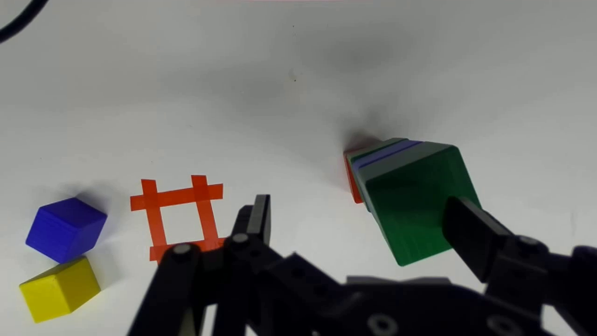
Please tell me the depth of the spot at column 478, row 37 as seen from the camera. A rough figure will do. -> Approximately 0.34 m
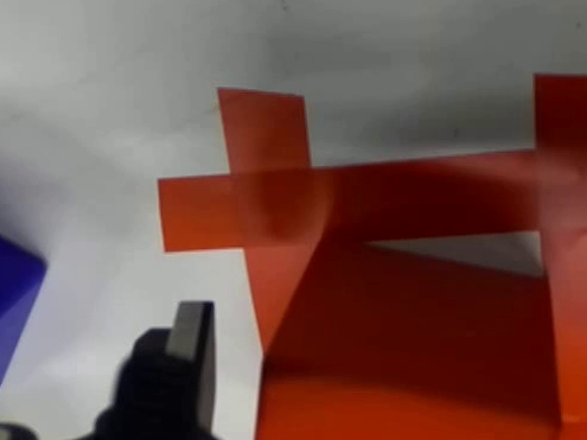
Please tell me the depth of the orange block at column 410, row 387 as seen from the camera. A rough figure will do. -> Approximately 0.13 m
